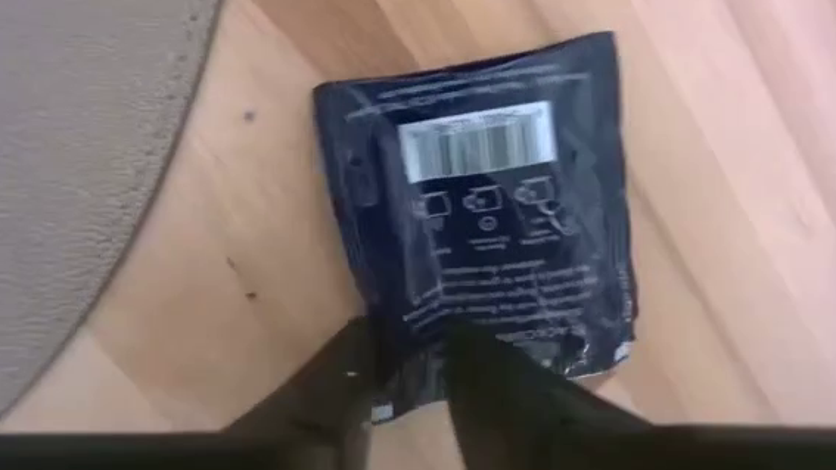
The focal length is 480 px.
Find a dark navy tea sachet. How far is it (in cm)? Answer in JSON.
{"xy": [504, 207], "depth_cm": 9.2}
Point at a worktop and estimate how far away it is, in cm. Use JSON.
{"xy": [726, 161], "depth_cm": 10.6}
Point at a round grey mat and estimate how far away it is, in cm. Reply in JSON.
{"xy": [33, 148], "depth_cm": 9.2}
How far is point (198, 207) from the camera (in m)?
0.098
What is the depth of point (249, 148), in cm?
9.7
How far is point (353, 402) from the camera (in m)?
0.067
